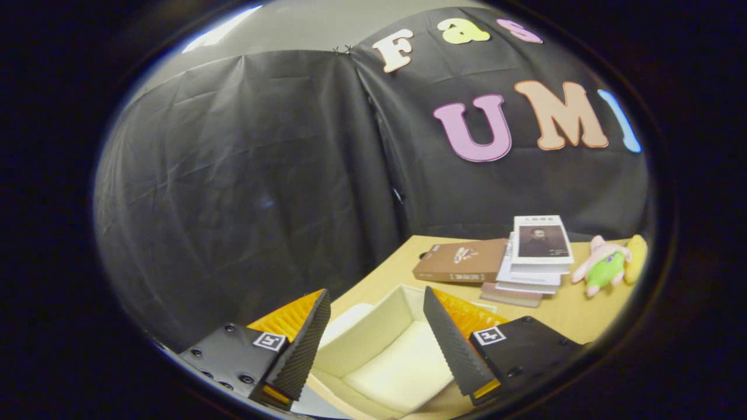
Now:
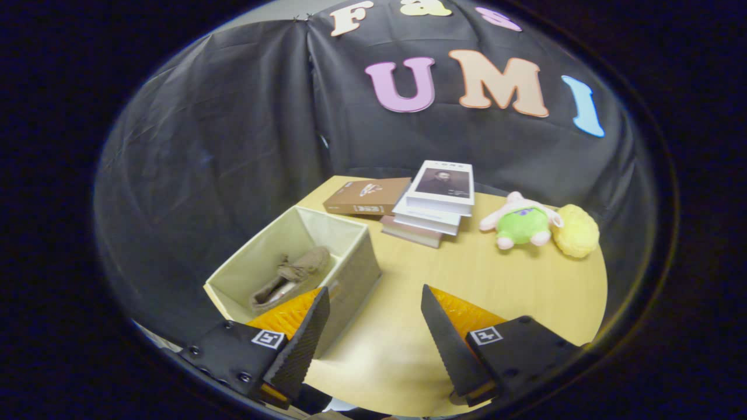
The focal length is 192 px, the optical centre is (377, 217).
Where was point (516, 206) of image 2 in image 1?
[603, 254]
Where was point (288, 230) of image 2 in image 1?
[392, 311]
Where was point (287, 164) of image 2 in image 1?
[364, 221]
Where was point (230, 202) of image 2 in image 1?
[303, 260]
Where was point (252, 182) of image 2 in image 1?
[329, 241]
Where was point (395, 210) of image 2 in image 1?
[499, 278]
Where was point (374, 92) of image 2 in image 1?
[447, 140]
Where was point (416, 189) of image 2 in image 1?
[519, 254]
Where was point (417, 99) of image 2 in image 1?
[494, 145]
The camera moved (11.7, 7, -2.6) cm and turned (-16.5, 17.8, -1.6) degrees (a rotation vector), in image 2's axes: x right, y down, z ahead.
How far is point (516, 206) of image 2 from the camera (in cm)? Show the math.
Same point in image 1: (603, 254)
Lens distortion: too large to triangulate
Depth by eye ≈ 38.8 cm
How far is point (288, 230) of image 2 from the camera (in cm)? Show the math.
Same point in image 1: (392, 311)
Lens distortion: too large to triangulate
Depth by eye ≈ 39.3 cm
